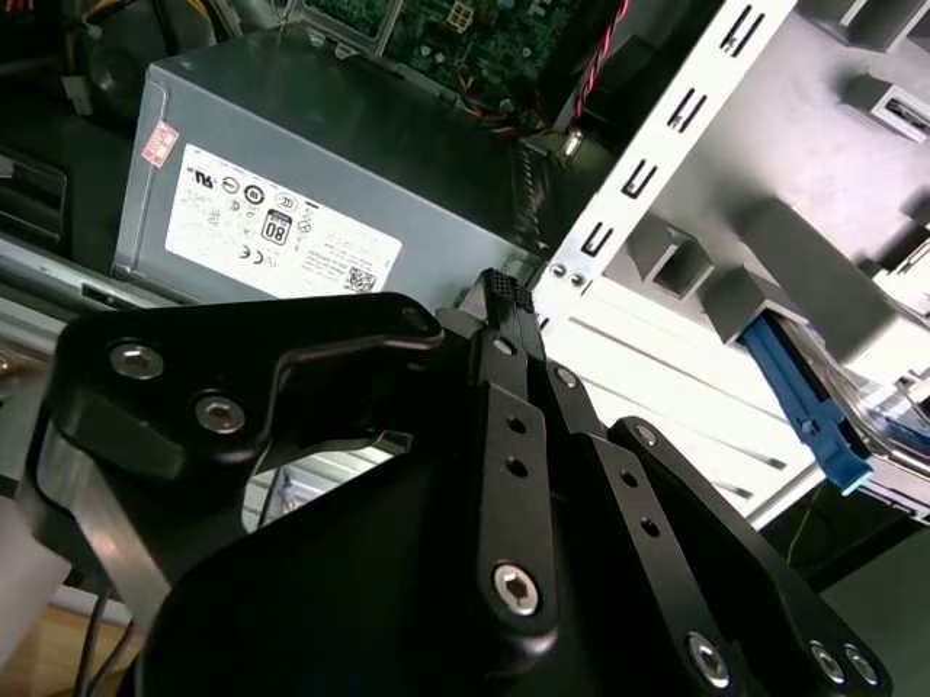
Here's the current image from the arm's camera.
Hey, how wide's the disk (cm)? ~2.1 centimeters.
